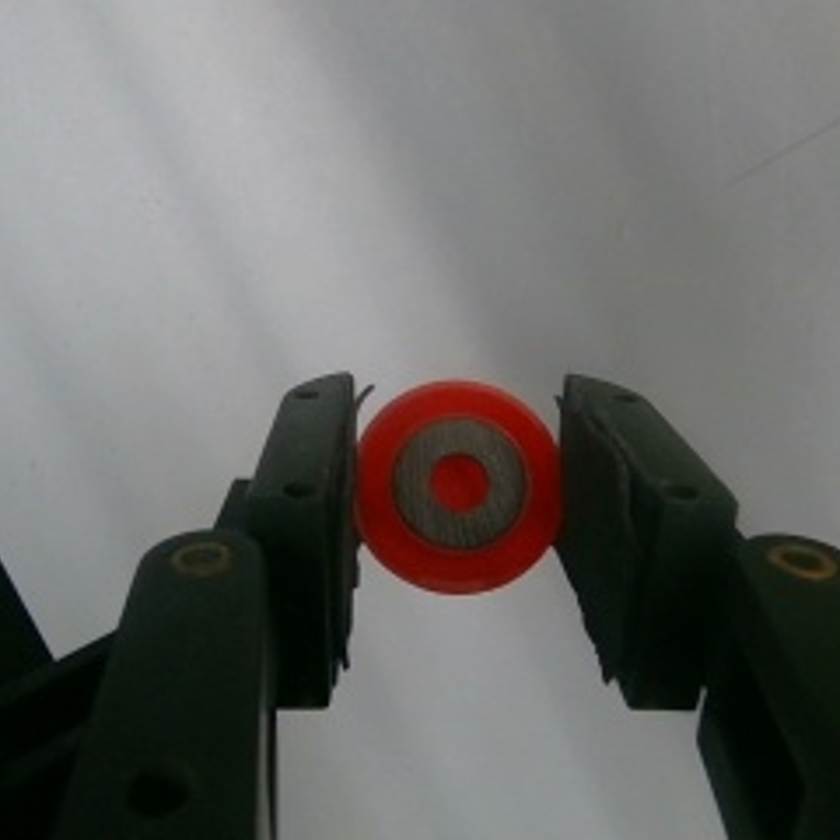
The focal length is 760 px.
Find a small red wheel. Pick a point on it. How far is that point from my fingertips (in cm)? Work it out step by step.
Where the fingertips would meet: pixel (457, 464), depth ≈ 11.2 cm
Small red wheel: pixel (456, 453), depth ≈ 8.9 cm
Forward = object depth − fingertip depth = 8.9 − 11.2 = -2.3 cm
Right of the fingertips ≈ -0.2 cm
Down from the fingertips ≈ -0.3 cm
Total distance = √(forward² + right² + down²) = √((-2.3)² + (-0.2)² + (-0.3)²) = 2.3 cm
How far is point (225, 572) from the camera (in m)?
0.068
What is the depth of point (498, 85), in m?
0.192
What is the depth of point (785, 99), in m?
0.189
